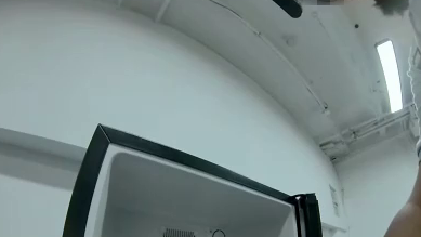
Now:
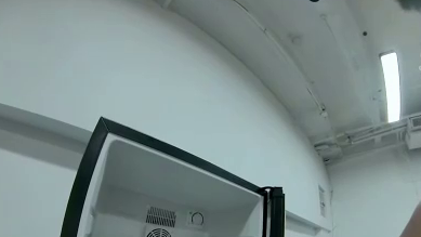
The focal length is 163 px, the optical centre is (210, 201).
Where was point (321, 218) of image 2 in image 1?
[336, 218]
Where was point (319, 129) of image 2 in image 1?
[323, 128]
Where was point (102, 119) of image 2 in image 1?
[100, 127]
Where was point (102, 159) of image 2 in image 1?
[104, 175]
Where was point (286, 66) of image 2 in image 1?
[283, 68]
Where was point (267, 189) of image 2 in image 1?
[298, 197]
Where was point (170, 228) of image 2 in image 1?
out of view
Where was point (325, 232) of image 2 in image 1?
[341, 232]
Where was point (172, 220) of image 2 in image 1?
out of view
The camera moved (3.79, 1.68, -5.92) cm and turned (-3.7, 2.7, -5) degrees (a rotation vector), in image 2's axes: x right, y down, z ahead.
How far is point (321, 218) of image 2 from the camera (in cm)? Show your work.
In image 1: (336, 218)
Lens distortion: too large to triangulate
Depth ≈ 253.3 cm
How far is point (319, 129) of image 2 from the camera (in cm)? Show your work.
In image 1: (323, 128)
Lens distortion: too large to triangulate
Depth ≈ 251.7 cm
